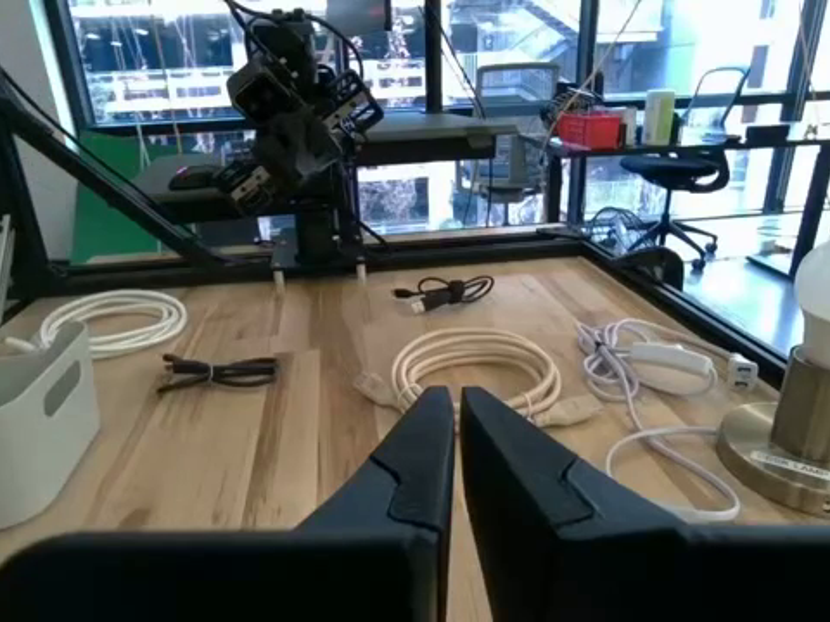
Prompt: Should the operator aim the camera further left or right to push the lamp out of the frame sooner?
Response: left

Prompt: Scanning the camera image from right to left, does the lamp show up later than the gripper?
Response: no

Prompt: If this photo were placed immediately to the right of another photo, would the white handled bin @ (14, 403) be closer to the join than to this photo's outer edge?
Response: yes

